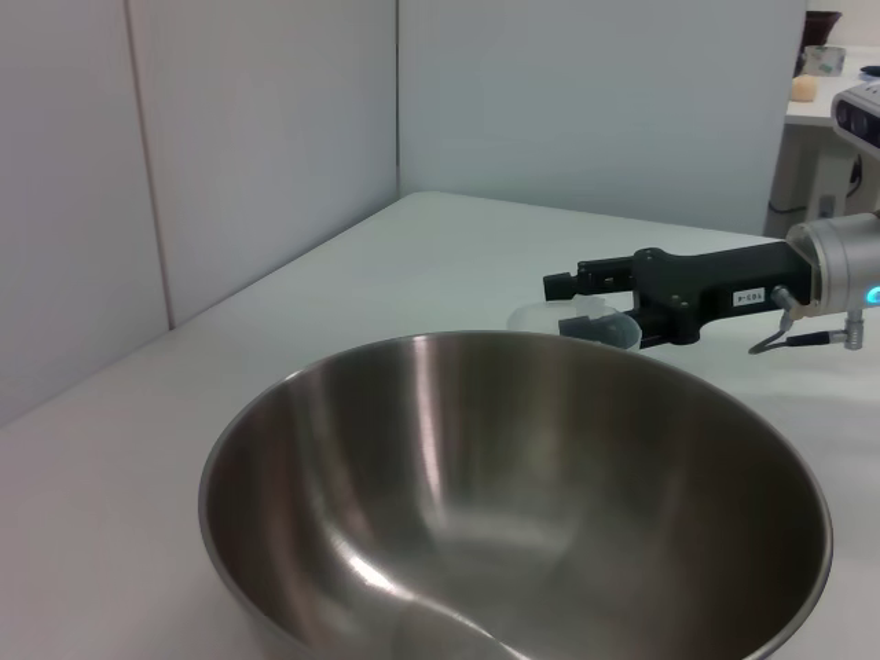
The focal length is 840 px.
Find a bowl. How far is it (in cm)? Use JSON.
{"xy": [414, 455], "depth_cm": 40.6}
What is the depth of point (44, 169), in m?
0.48
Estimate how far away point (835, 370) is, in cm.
55.9
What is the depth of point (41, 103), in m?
0.47
